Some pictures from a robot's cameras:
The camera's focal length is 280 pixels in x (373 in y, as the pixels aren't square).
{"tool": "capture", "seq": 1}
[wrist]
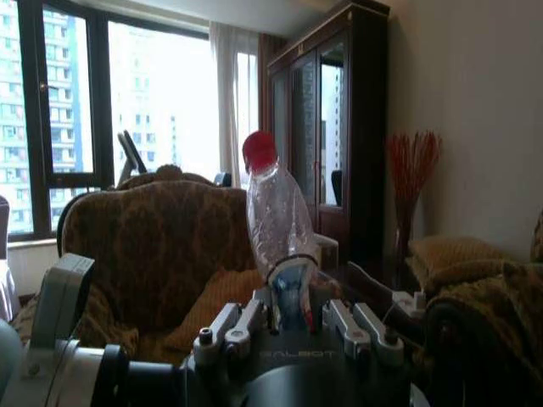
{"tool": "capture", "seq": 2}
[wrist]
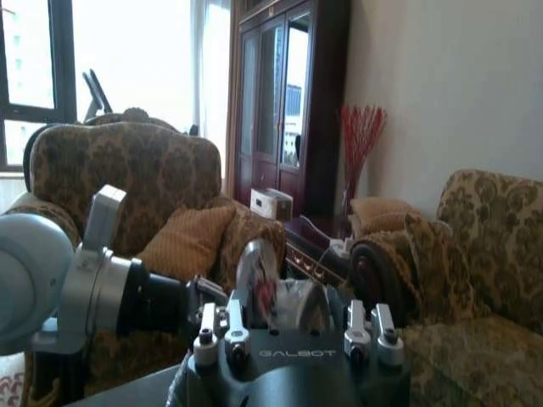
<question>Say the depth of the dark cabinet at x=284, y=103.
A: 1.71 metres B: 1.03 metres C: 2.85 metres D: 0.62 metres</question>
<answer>C</answer>
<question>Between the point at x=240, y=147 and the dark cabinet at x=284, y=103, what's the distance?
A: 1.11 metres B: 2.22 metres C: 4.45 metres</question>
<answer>A</answer>
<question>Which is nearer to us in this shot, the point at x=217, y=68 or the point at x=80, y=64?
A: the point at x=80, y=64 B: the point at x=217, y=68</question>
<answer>A</answer>
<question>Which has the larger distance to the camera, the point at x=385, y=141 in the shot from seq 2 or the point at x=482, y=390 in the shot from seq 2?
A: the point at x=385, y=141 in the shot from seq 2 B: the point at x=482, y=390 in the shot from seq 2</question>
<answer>A</answer>
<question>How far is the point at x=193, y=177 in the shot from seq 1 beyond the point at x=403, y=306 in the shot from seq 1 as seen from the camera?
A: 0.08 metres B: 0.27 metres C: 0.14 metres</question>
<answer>B</answer>
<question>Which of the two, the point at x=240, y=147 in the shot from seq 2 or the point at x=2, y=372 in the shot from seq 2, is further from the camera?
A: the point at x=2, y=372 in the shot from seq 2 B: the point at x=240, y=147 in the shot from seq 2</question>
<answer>B</answer>
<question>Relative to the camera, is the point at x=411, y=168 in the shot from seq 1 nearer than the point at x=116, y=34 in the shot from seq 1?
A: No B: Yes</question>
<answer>B</answer>
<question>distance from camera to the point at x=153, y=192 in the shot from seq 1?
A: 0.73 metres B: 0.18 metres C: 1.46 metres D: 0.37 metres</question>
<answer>C</answer>
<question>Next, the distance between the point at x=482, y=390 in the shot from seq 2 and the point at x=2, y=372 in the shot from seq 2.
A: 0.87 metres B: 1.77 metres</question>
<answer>B</answer>
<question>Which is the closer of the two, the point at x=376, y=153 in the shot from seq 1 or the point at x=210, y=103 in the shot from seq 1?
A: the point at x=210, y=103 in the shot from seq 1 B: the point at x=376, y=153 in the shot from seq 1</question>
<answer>B</answer>
